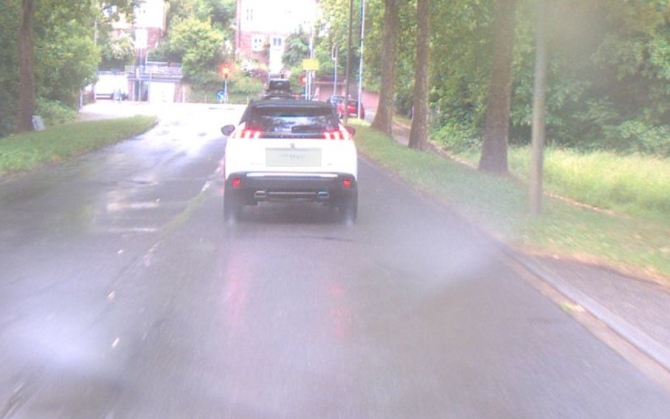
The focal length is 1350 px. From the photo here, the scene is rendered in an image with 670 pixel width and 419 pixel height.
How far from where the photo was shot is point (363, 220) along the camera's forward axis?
17030 millimetres

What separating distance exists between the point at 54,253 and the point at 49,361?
5540 mm

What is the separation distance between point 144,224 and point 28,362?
351 inches

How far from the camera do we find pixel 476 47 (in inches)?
2328

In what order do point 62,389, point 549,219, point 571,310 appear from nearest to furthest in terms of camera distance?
point 62,389 < point 571,310 < point 549,219

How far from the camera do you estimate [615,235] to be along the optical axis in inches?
596

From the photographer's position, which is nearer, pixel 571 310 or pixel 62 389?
pixel 62 389

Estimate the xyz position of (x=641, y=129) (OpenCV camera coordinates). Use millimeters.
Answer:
(14242, -3540, 62736)

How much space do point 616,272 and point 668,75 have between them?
51.3 meters

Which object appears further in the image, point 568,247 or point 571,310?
point 568,247

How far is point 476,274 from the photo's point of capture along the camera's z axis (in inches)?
493

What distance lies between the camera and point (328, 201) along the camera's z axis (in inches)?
671

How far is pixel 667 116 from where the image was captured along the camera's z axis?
2682 inches

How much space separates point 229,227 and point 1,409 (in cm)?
972

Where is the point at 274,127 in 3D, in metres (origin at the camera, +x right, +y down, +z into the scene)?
(-0.76, -0.97, 16.92)

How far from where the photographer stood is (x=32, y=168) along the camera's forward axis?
2776 cm

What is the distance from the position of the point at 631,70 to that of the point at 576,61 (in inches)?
202

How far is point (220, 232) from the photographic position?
1587 centimetres

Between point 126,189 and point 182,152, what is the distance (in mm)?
823

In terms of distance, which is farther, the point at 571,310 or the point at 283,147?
the point at 283,147

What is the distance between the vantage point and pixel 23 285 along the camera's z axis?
11418 mm

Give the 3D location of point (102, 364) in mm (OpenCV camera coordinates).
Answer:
(-1362, 866, 8027)

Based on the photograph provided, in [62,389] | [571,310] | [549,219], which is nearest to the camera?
[62,389]
